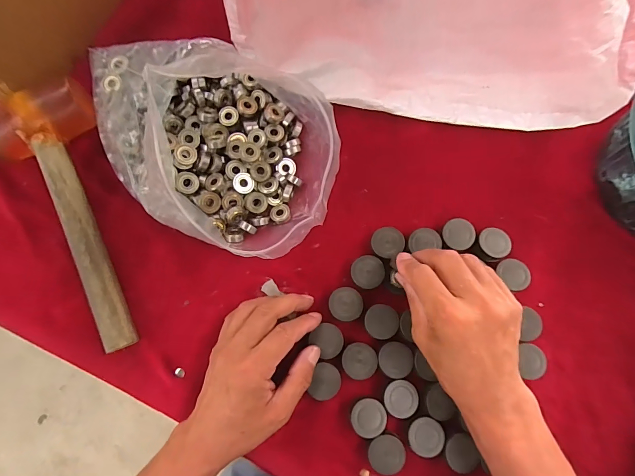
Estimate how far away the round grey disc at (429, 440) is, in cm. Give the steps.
Opposite edges: (426, 416), (426, 458)
Physical size ≈ 3.8 cm
Apparent size = 458 - 416 = 42 px
Focal length ≈ 340 px
Distance from the camera = focal length * physical size / apparent size = 340 * 3.8 / 42 = 30.8 cm
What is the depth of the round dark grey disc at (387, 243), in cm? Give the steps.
Opposite edges: (370, 243), (405, 243)
Physical size ≈ 3.6 cm
Apparent size = 405 - 370 = 35 px
Distance from the camera = focal length * physical size / apparent size = 340 * 3.6 / 35 = 35.0 cm
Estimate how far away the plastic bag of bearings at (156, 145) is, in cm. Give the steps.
Opposite edges: (100, 141), (340, 141)
Physical size ≈ 23.7 cm
Apparent size = 340 - 100 = 240 px
Distance from the camera = focal length * physical size / apparent size = 340 * 23.7 / 240 = 33.6 cm
